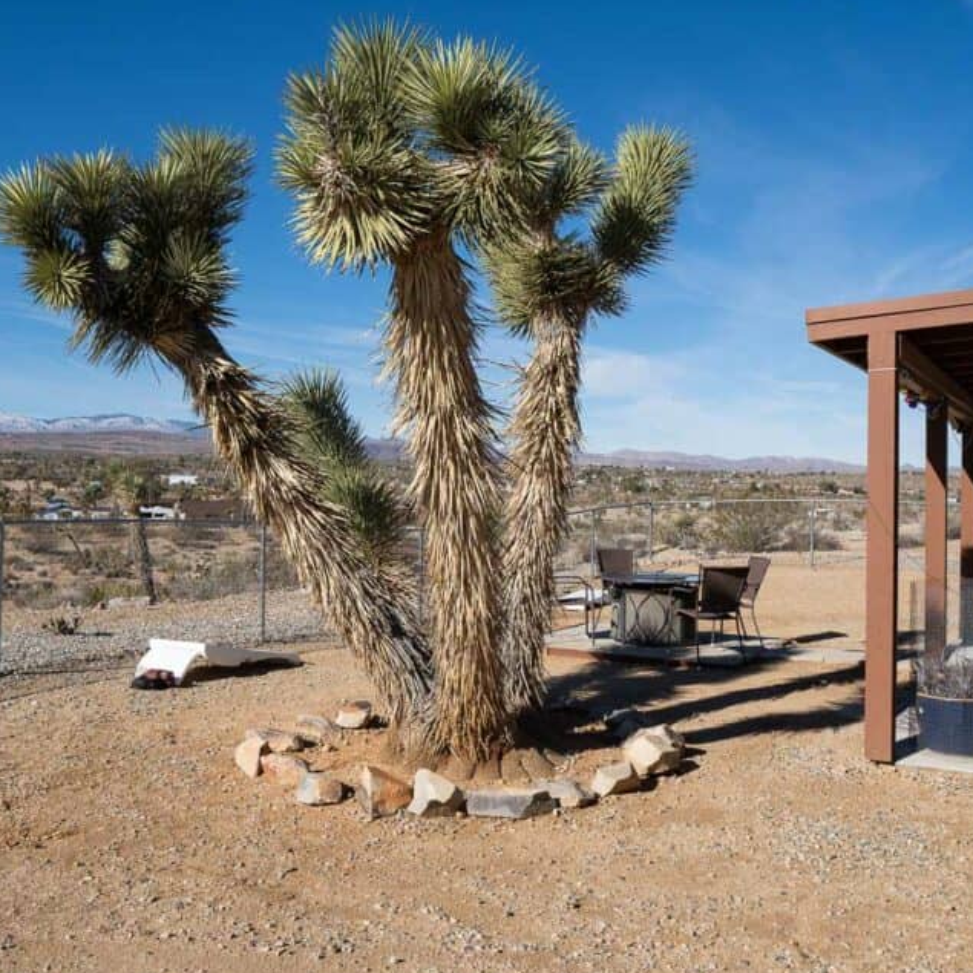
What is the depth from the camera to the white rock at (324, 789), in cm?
550.4
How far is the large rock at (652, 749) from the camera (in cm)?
593.0
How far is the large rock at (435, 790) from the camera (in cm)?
527.7
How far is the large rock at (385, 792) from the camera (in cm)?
535.2
